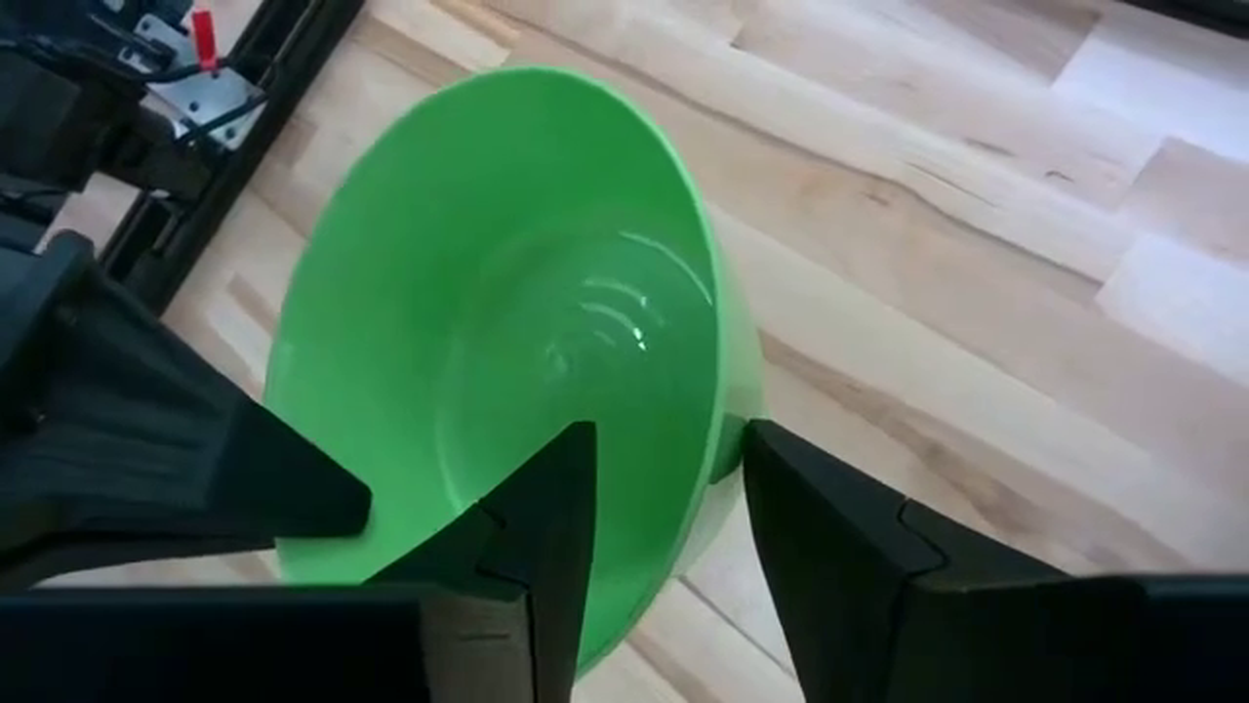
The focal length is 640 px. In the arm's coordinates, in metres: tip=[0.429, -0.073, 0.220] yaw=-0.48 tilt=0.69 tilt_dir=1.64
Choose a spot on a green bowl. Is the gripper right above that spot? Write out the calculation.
Green bowl: at (514, 303)
Spot straight below the gripper: (827, 476)
Gap right in the image ≈ -0.059 m
Gap up in the image ≈ 0.044 m
Image right, in the arm's axes = (cos(yaw), sin(yaw)) = (cos(-0.48), sin(-0.48)) = (0.887, -0.462)
Image up, in the arm's axes = (-sin(yaw), cos(yaw)) = (0.462, 0.887)
Move = gap right × image right + gap up × image up = -0.059 × (0.887, -0.462) + 0.044 × (0.462, 0.887) = (-0.032, 0.066) m
Goal = tip + move = (0.429, -0.073) + (-0.032, 0.066) = (0.397, -0.007) m
Length of the move = √((-0.032)² + 0.066²) = 0.073 m
Lined up (within 0.02 m)? 0.073 ≥ 0.02, so no
